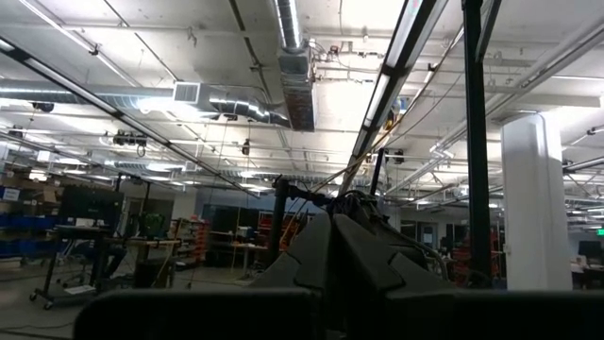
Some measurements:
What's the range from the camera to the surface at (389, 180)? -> About 5.23 m.
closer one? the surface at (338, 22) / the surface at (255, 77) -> The surface at (338, 22).
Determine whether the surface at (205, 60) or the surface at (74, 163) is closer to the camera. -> The surface at (205, 60).
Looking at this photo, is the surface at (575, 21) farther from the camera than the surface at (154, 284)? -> No.
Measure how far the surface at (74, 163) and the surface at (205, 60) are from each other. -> About 3.70 m.
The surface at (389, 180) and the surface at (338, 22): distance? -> About 3.24 m.
